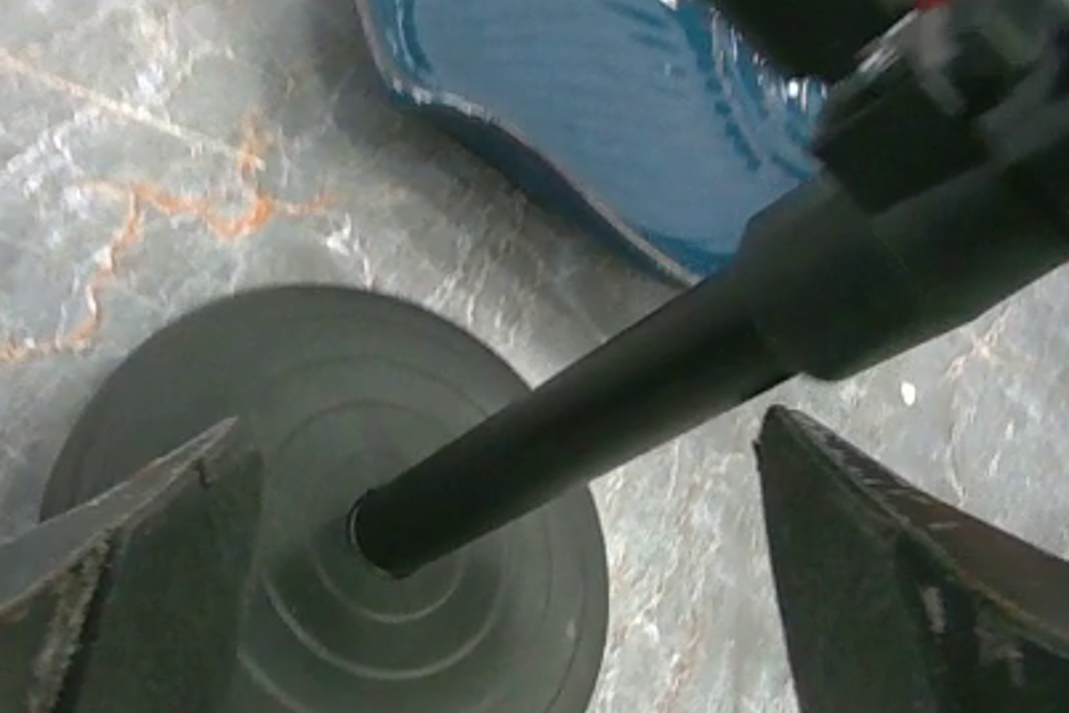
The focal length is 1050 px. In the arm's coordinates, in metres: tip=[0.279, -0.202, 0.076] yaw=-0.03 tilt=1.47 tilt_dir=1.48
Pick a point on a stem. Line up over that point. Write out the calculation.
Stem: at (700, 365)
Going straight down, the gripper lands at: (514, 440)
Gap right in the image: about 0.007 m
Gap up in the image: about -0.003 m
Image right, in the arm's axes = (cos(yaw), sin(yaw)) = (cos(-0.03), sin(-0.03)) = (1.000, -0.030)
Image up, in the arm's axes = (-sin(yaw), cos(yaw)) = (0.030, 1.000)
Move = gap right * image right + gap up * image up = 0.007 * (1.000, -0.030) + (-0.003) * (0.030, 1.000) = (0.007, -0.003) m
New position = tip + move = (0.279, -0.202) + (0.007, -0.003) = (0.286, -0.205) m
Length of the move = sqrt(0.007^2 + (-0.003)^2) = 0.008 m
Lined up already (within 0.02 m)? 0.008 < 0.02, so yes
